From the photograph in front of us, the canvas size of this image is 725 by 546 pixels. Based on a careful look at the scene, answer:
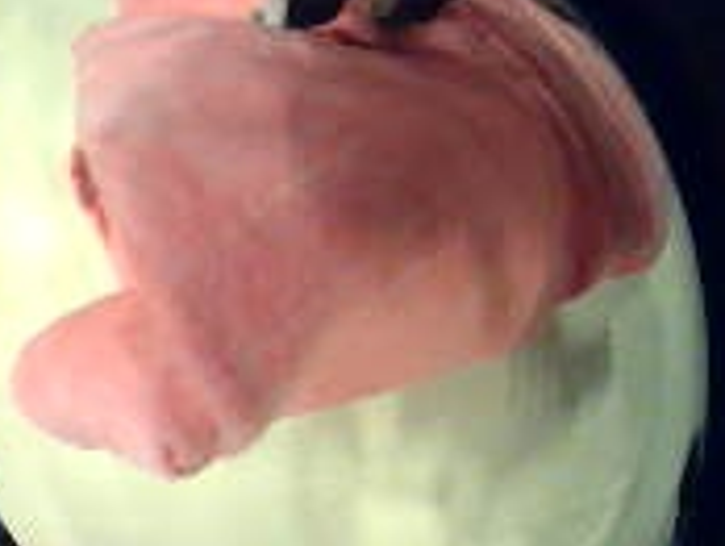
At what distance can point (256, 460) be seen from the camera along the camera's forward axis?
0.360ft

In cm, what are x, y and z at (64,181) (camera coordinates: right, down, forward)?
(-11.0, -5.0, 9.2)

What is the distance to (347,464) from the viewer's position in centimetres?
11.6

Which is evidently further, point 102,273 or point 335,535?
point 335,535

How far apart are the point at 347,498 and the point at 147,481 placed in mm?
96

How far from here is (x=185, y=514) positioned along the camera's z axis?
0.106 metres

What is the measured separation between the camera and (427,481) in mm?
122

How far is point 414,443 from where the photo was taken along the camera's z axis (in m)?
0.119

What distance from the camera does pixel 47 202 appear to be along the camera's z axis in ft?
0.296

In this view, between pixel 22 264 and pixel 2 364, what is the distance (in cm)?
6.9

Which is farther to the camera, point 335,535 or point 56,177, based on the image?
point 335,535

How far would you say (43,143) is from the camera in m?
0.089

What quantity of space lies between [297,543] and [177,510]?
63 mm

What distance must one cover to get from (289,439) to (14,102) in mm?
204

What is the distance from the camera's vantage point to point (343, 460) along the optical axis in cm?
11.5

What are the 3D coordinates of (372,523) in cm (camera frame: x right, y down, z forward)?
(1.8, 10.1, 12.0)

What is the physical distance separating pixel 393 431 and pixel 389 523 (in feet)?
0.152

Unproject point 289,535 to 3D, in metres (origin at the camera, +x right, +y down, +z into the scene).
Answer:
(-0.018, 0.116, 0.115)

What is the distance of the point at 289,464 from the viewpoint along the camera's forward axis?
0.368ft

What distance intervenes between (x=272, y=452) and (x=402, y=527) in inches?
2.75
